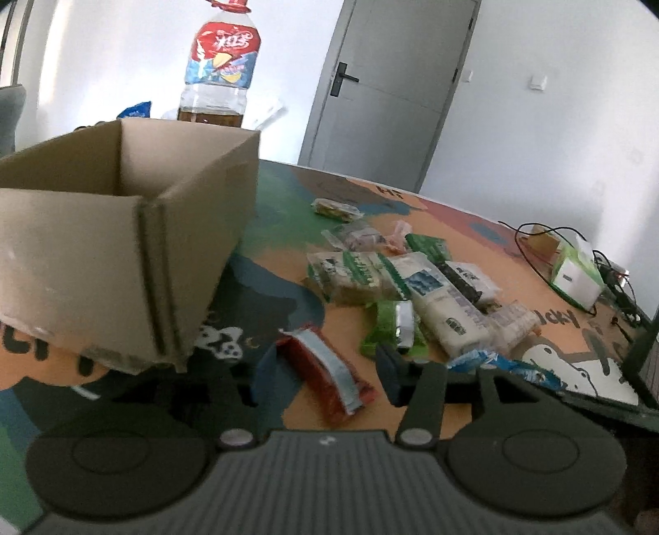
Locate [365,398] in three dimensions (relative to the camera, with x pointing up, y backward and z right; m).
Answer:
(-0.066, -0.154, 0.021)

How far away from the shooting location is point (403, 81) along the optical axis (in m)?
1.628

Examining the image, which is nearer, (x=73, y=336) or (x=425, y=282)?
(x=73, y=336)

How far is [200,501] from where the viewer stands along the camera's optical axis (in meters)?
0.038

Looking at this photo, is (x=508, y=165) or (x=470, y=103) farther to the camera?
(x=470, y=103)

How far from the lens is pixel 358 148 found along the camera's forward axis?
1.876 meters

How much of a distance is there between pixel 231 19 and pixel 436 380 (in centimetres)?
51.1

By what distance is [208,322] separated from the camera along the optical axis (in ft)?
0.615

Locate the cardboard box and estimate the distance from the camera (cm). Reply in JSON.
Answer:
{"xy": [124, 231], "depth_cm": 8.1}

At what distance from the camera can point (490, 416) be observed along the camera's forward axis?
0.203 feet

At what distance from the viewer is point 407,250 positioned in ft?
1.101

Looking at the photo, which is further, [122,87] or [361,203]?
[122,87]

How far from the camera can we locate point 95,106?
1.424 meters

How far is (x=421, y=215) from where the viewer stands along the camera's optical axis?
0.510 m

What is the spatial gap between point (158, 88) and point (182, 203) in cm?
207.3

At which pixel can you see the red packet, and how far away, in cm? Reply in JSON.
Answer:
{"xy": [325, 371], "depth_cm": 15.9}

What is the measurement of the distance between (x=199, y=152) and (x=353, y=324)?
20.5 cm

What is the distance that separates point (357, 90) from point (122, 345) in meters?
1.965

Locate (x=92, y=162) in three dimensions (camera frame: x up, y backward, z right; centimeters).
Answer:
(10.1, -20.1, -21.0)
